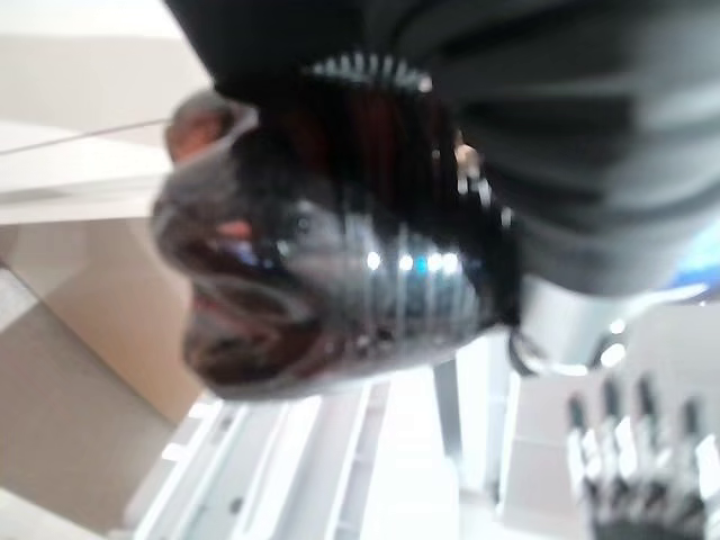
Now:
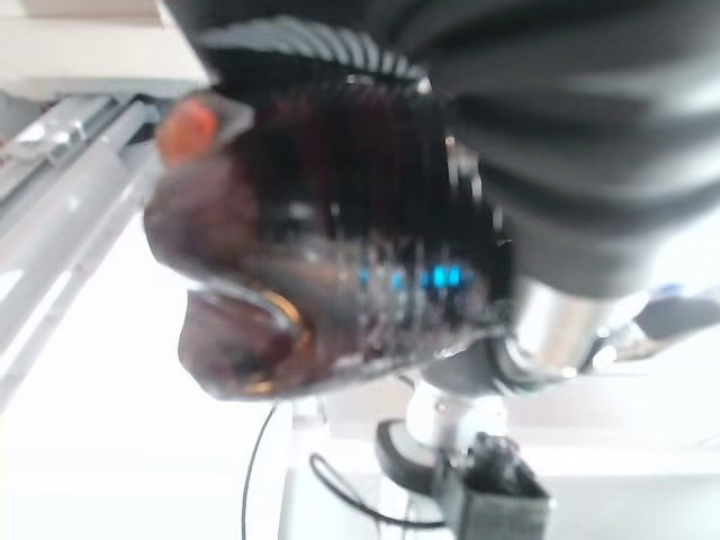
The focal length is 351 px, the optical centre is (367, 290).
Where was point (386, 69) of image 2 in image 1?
moved
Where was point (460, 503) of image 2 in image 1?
out of view
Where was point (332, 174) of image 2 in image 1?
moved
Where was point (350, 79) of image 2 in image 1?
moved
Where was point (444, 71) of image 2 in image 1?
on the gripper
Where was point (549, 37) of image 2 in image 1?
on the gripper
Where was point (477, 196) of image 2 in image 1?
moved
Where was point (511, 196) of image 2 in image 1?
on the gripper
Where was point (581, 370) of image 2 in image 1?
on the gripper
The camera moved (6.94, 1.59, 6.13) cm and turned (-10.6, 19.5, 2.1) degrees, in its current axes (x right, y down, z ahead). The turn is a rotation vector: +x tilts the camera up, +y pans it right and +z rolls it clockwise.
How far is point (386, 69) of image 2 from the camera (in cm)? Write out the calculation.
Same point in image 1: it moved, so can't triangulate
Depth by eye ≈ 7.1 cm
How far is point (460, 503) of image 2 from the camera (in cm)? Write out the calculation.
Same point in image 1: out of view, so can't triangulate
Depth by eye ≈ 17.4 cm
